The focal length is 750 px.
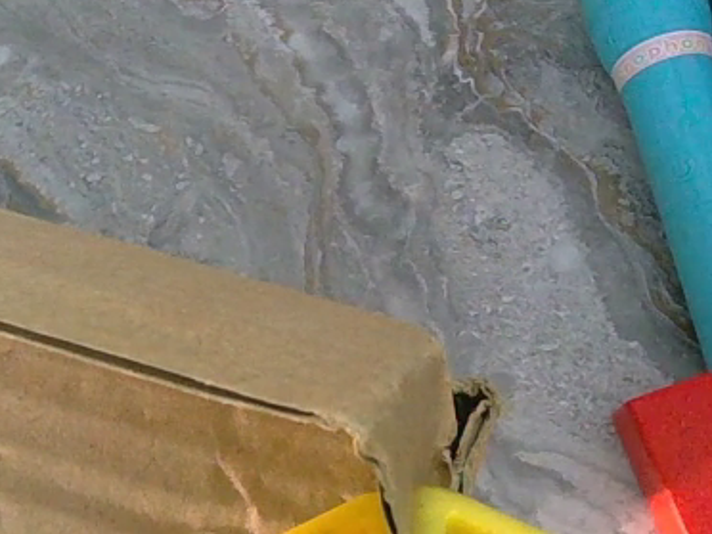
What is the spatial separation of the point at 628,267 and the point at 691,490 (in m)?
0.086

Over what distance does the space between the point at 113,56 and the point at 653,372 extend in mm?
258

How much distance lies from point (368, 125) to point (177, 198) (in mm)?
82

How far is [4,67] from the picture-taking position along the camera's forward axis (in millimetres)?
337

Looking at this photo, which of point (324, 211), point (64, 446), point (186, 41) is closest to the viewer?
point (64, 446)

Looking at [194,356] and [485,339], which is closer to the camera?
[194,356]

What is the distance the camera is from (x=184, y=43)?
1.080 feet

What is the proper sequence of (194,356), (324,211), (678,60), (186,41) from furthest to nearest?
(186,41), (324,211), (678,60), (194,356)

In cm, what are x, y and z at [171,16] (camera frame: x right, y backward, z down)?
(-8.2, -33.5, -11.2)

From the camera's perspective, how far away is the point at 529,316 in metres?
0.269

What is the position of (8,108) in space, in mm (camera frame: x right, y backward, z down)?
(-150, -330, -69)

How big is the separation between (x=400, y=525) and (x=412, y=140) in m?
0.234

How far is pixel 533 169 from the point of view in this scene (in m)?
0.288

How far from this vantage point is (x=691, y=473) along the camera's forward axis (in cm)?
21.6

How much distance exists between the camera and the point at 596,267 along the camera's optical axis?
0.892ft

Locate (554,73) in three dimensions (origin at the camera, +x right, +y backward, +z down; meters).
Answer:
(0.081, -0.301, -0.079)

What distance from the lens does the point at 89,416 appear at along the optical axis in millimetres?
110

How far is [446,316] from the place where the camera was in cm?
27.3

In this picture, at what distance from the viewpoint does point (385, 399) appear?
0.074 meters

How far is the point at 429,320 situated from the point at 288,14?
153 millimetres

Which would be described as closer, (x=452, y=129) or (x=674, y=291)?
(x=674, y=291)

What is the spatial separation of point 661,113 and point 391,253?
0.109m
